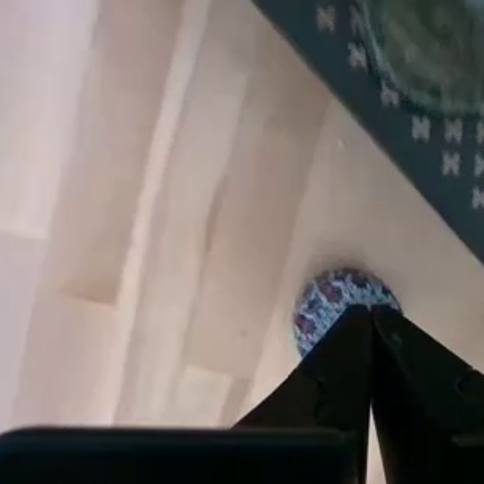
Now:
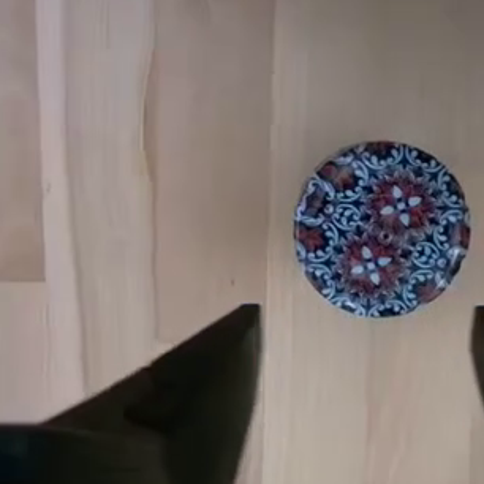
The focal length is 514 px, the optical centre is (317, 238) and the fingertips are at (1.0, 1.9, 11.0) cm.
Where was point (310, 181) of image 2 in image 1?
[312, 289]
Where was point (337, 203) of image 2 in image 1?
[326, 308]
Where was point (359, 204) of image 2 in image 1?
[339, 312]
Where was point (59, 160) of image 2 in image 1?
[145, 227]
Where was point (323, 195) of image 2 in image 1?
[319, 302]
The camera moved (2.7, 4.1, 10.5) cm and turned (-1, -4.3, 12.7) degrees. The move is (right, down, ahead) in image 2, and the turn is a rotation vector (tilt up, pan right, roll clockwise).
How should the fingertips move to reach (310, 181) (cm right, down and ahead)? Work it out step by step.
In image 1: (312, 289)
Lens distortion: small
Without the rotation = (312, 289) rotated by (1, 4.3, -12.7) degrees = (361, 276)
Parallax in y = 276 - 181 = 95 px
Pixels from centre = 276 - 238 = 38 px
Depth = (focal length * move down - pixels from centre * move ahead) / parallax = (514 * 4.1 - 38 * 10.5) / 95 = (2107.4 - 399) / 95 = 1708.4 / 95 = 18.0 cm
Right of the camera = (x - centre x) * depth / focal length = (310 - 317) * 18.0 / 514 = -0.2 cm
Down from the camera = (y - centre y) * depth / focal length = (181 - 238) * 18.0 / 514 = -2.0 cm
From the fingertips = (right, down, depth) - fingertips = (-0.2, -2.0, 18.0) - (1.0, 1.9, 11.0) = (-1.2, -3.9, 7.0) cm
Between the fingers? no
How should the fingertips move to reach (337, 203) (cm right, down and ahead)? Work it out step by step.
In image 1: (326, 308)
Lens distortion: small
Without the rotation = (326, 308) rotated by (1, 4.3, -12.7) degrees = (379, 291)
Parallax in y = 291 - 203 = 88 px
Pixels from centre = 291 - 238 = 53 px
Depth = (focal length * move down - pixels from centre * move ahead) / parallax = (514 * 4.1 - 53 * 10.5) / 88 = (2107.4 - 556.5) / 88 = 1550.9 / 88 = 17.6 cm
Right of the camera = (x - centre x) * depth / focal length = (337 - 317) * 17.6 / 514 = 0.7 cm
Down from the camera = (y - centre y) * depth / focal length = (203 - 238) * 17.6 / 514 = -1.2 cm
From the fingertips = (right, down, depth) - fingertips = (0.7, -1.2, 17.6) - (1.0, 1.9, 11.0) = (-0.3, -3.1, 6.6) cm
Between the fingers? no
